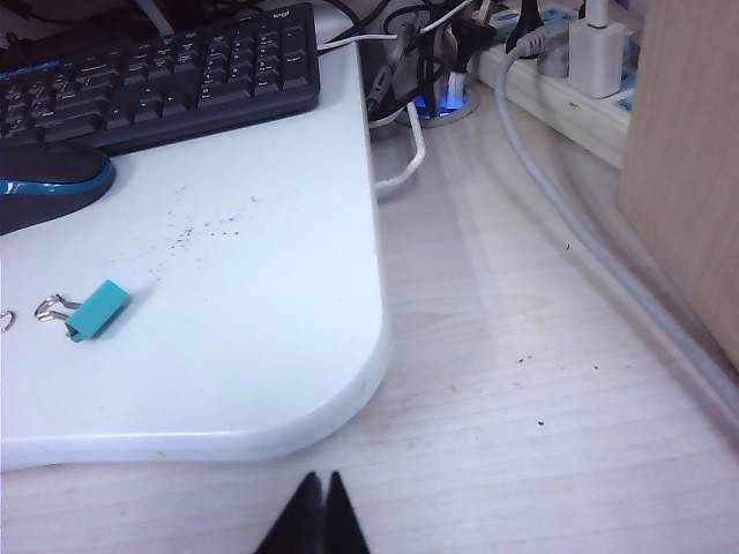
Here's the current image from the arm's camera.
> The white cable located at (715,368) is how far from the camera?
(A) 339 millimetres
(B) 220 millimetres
(B)
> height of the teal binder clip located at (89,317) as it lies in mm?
15 millimetres.
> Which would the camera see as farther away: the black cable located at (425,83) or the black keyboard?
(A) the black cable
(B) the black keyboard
(A)
